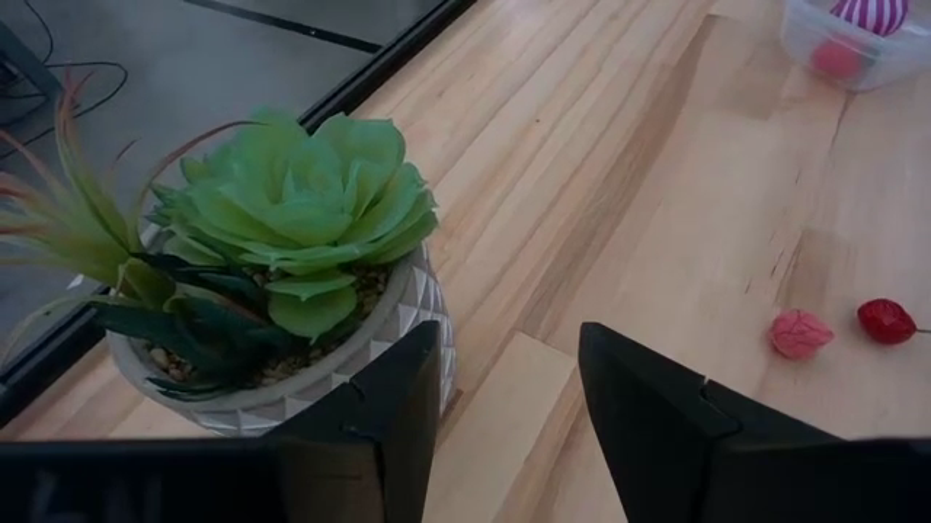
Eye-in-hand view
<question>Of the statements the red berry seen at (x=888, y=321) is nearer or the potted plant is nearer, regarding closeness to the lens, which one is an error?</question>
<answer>the red berry is nearer</answer>
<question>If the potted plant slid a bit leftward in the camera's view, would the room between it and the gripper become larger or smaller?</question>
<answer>larger</answer>
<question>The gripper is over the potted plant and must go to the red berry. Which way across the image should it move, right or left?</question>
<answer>right</answer>
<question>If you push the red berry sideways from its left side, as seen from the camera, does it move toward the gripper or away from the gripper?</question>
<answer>away from the gripper</answer>
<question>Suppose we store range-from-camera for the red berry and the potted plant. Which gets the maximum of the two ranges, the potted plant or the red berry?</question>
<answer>the red berry</answer>
